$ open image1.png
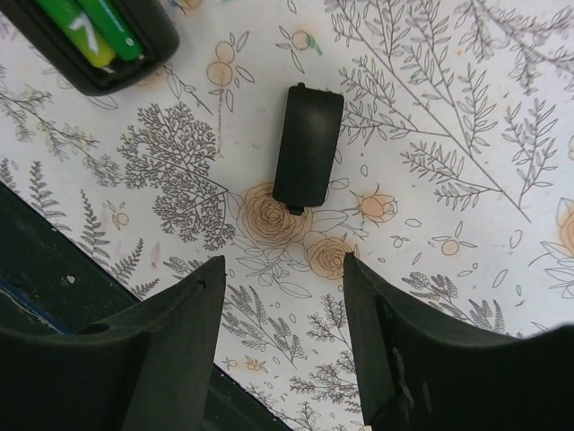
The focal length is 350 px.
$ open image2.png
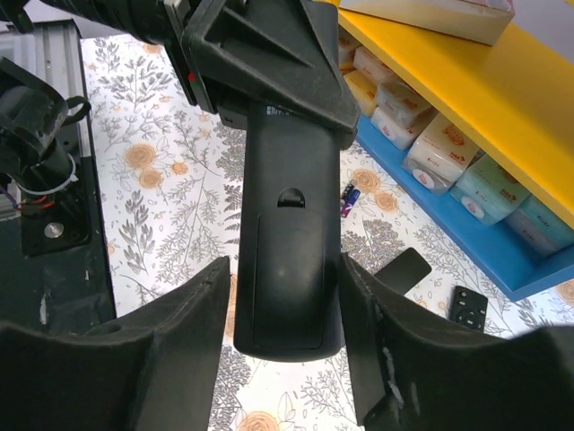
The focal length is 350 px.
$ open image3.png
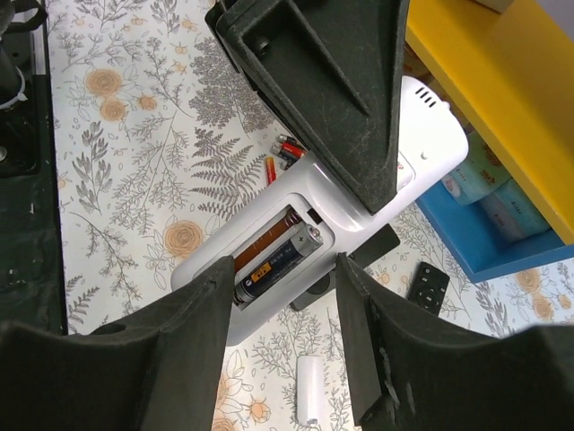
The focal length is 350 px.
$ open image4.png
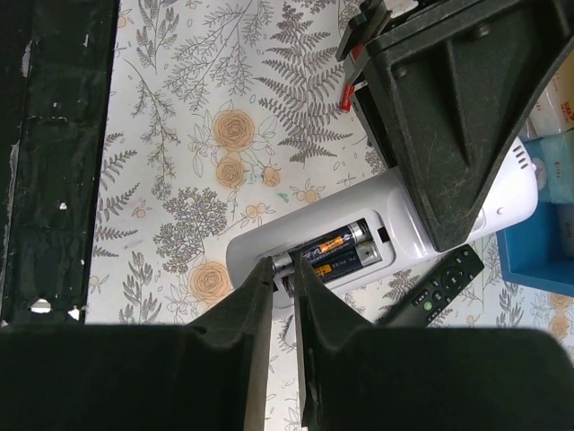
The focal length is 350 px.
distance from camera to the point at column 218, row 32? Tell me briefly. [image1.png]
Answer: Around 16.4 centimeters.
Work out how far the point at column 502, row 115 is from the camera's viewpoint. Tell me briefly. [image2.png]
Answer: The point at column 502, row 115 sits about 36.4 centimeters away.
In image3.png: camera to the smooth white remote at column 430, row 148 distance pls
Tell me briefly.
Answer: Close to 13.6 centimeters.
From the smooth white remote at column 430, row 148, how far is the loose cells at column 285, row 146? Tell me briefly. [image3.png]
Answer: Around 29.9 centimeters.
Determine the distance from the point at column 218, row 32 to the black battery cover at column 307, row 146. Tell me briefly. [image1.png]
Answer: About 6.8 centimeters, straight-line.
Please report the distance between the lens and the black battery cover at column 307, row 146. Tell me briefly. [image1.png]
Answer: About 17.0 centimeters from the camera.
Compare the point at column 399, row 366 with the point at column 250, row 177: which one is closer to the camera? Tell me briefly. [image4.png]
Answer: Looks like the point at column 399, row 366.
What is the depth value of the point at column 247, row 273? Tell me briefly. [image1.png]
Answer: 21.1 centimeters, roughly.
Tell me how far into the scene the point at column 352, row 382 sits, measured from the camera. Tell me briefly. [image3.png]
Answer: That's 11.2 centimeters.
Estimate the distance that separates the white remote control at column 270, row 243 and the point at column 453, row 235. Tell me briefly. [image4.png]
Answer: Estimated: 7.6 centimeters.
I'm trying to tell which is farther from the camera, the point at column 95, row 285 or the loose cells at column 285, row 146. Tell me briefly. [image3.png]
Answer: I'd go with the loose cells at column 285, row 146.
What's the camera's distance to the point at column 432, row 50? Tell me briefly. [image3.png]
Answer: 34.4 centimeters, roughly.
